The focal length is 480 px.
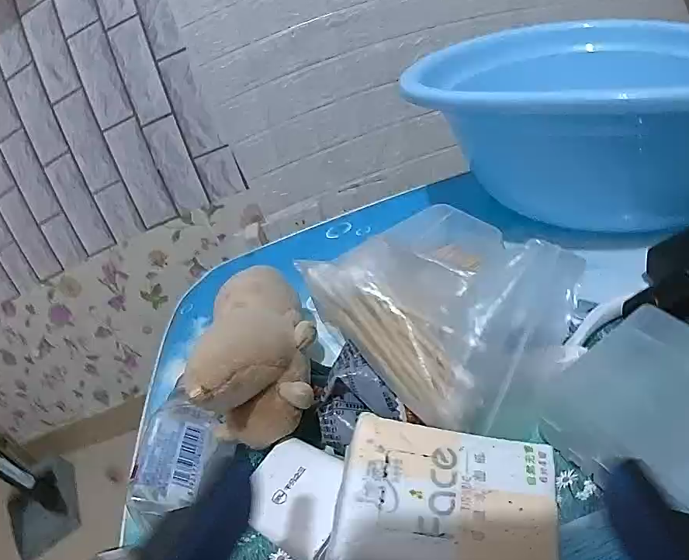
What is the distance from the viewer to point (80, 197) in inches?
31.69

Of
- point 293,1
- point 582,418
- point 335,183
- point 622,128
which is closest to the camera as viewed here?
point 582,418

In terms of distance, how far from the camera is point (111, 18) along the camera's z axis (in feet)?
2.104

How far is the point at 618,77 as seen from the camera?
0.320 m

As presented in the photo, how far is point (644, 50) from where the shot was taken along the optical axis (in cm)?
29.9

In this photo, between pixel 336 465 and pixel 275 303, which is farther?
pixel 275 303

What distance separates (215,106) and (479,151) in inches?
24.57

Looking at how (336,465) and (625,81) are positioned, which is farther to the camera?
(625,81)

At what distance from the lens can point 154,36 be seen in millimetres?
673

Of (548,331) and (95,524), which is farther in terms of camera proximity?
(95,524)

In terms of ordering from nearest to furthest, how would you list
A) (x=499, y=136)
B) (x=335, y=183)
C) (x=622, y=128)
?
(x=622, y=128) → (x=499, y=136) → (x=335, y=183)

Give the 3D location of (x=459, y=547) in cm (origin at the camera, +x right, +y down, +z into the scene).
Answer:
(2.8, 6.9, 10.5)

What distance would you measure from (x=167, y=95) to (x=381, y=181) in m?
0.417

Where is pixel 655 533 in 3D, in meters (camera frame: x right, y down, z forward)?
(0.055, 0.046, 0.064)

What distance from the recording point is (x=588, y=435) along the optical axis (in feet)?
0.405

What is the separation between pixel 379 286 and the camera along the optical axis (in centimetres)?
15.9

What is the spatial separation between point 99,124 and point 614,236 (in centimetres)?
81.9

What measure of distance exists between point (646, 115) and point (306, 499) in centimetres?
20.0

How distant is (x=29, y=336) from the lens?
94.9 cm

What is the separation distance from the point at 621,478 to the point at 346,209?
0.823 m

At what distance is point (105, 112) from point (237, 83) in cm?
24.2

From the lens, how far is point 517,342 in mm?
144

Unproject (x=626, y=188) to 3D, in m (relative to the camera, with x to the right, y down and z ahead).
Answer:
(0.134, -0.048, 0.198)
